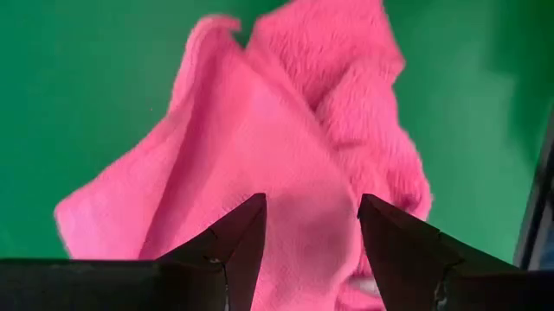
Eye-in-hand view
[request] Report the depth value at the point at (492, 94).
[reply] 14.9 centimeters
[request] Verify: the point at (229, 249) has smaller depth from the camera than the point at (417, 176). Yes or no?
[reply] Yes
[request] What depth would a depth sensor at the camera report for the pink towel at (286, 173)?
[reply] 11.4 centimeters
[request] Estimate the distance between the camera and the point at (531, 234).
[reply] 16.9 centimeters
